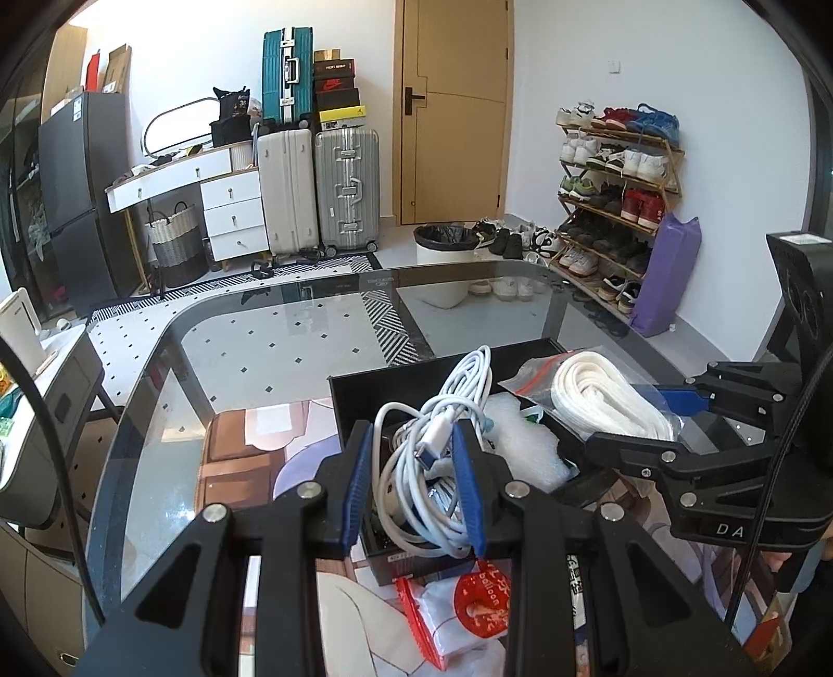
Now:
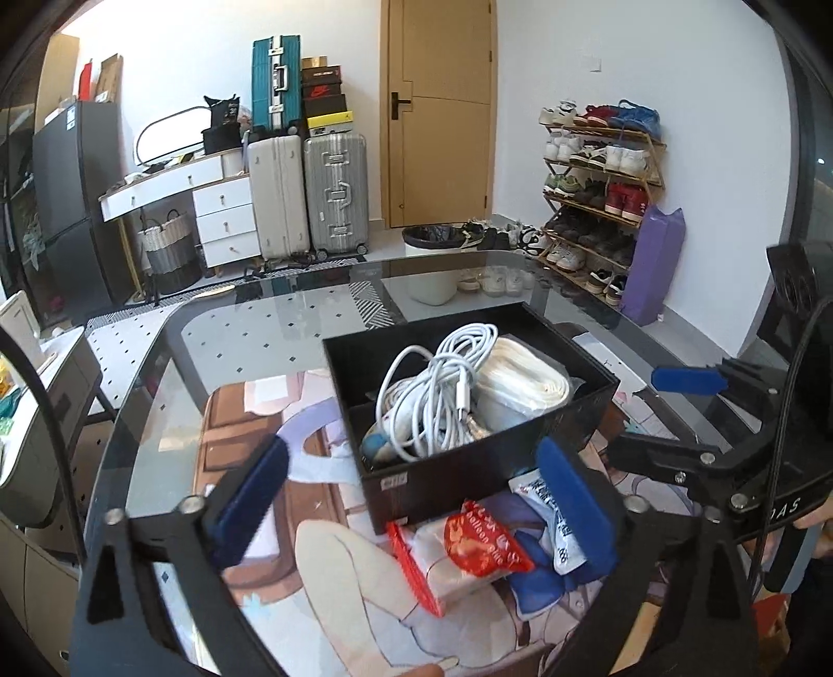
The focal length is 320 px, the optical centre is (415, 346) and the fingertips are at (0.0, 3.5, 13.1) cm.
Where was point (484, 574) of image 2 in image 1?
[492, 634]
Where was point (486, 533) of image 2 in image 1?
[497, 595]
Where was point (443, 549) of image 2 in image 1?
[452, 610]
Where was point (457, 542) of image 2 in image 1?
[467, 604]
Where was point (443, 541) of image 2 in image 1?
[453, 602]
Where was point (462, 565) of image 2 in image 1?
[471, 627]
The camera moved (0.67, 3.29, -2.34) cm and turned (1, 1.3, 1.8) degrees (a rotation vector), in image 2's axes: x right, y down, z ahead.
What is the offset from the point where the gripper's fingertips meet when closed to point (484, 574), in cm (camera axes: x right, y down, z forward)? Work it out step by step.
Match in image 1: (492, 634)
Lens distortion: too large to triangulate
Depth by eye ≈ 13.4 cm
Right of the camera ≈ 3.6 cm
Down from the camera ≈ 12.0 cm
From the fingertips = (right, down, depth) − fingertips = (3.6, 12.0, 13.4) − (0.0, 3.5, 13.1) = (3.6, 8.5, 0.3) cm
Between the fingers? no
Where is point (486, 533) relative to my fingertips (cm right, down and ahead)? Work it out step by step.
Match in image 1: (497, 595)
Lens distortion: too large to triangulate
Depth by eye ≈ 15.3 cm
Right of the camera ≈ 3.9 cm
Down from the camera ≈ 10.4 cm
From the fingertips = (right, down, depth) − fingertips = (3.9, 10.4, 15.3) − (0.0, 3.5, 13.1) = (3.9, 6.9, 2.2) cm
Between the fingers? no
